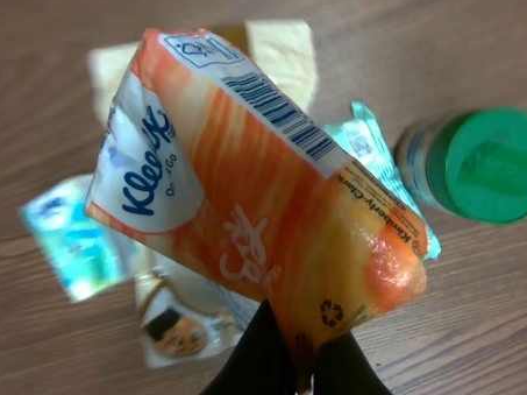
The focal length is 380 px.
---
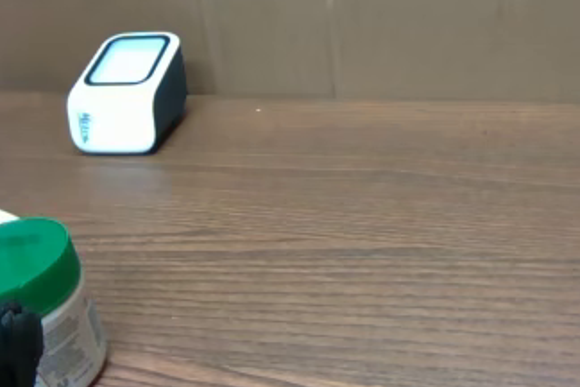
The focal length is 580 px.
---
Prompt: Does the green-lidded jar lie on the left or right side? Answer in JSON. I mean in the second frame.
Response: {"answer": "left"}

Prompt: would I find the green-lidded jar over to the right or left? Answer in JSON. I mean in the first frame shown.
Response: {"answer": "right"}

